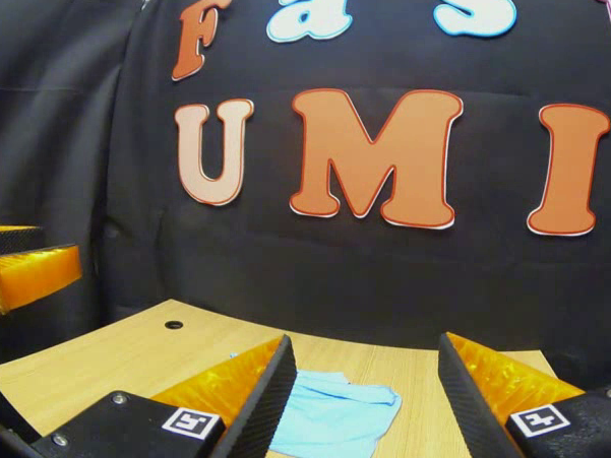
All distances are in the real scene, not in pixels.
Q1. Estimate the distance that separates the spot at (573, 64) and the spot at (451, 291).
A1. 62.1 cm

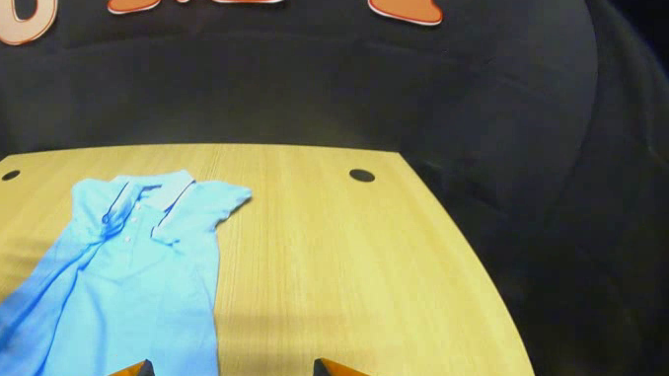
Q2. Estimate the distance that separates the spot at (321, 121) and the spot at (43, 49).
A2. 67.5 cm

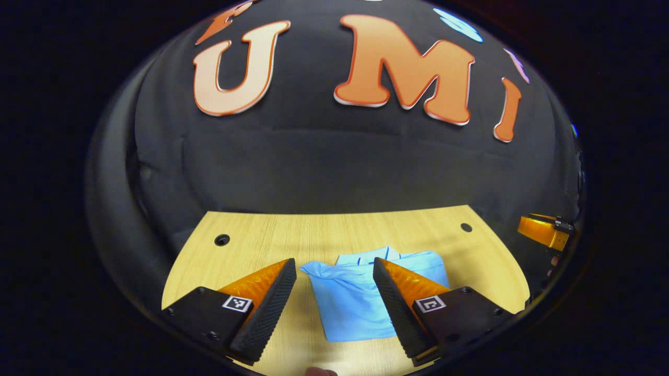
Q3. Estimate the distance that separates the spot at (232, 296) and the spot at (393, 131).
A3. 48.0 cm

